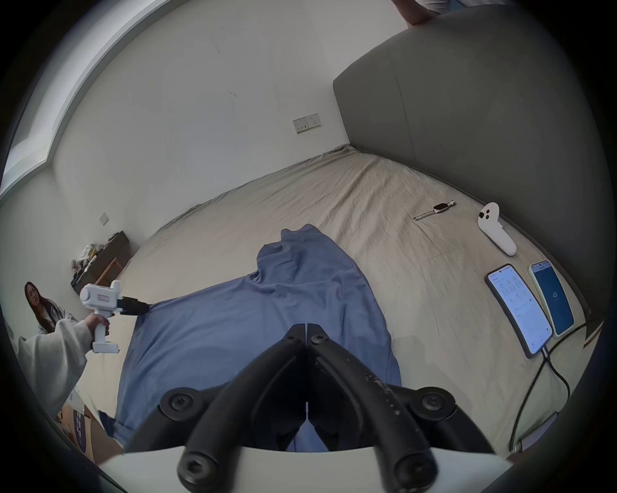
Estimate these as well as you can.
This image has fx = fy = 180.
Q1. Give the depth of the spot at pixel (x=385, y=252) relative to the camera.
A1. ~33.1cm

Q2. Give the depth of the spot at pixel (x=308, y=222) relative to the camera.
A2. ~50.5cm

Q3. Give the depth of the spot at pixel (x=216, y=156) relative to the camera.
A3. ~108.7cm

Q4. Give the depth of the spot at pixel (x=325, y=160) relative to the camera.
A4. ~102.4cm

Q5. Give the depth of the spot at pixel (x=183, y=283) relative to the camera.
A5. ~48.0cm

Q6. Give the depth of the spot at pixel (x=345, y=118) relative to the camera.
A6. ~95.5cm

